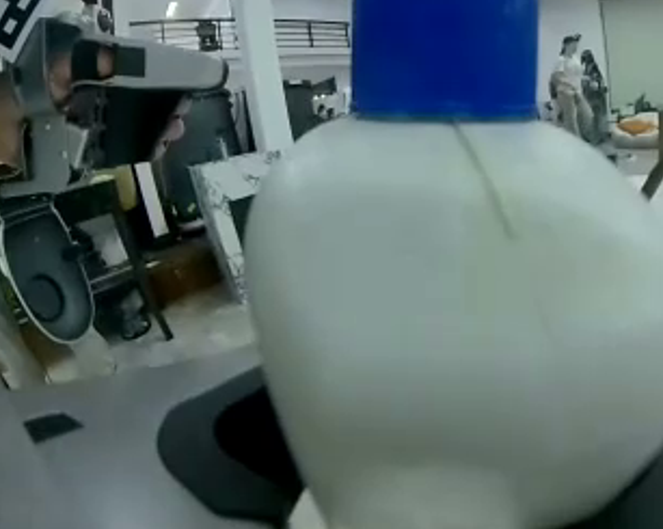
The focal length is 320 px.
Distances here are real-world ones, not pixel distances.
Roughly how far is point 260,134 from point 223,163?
2.135 feet

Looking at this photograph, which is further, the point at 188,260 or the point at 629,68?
the point at 629,68

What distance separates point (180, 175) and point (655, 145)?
5235 millimetres

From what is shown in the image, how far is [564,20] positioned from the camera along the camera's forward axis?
11.852ft

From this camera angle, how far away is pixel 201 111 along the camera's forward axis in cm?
221.4

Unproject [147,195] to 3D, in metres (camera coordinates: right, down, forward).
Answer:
(-1.234, -0.398, 2.139)

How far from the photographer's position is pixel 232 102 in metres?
2.36

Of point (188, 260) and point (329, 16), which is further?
point (329, 16)

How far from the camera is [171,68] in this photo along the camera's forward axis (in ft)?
0.65

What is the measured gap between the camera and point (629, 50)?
3.02m

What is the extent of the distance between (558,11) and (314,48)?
6524 millimetres

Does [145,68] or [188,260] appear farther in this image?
[188,260]

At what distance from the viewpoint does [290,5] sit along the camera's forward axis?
713.4 cm

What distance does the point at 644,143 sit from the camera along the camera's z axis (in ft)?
8.85

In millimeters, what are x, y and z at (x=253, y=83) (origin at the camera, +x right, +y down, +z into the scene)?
(-595, -1199, 2072)

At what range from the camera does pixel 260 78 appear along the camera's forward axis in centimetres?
205.8

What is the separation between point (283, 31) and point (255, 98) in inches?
286.56

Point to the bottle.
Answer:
[469,318]
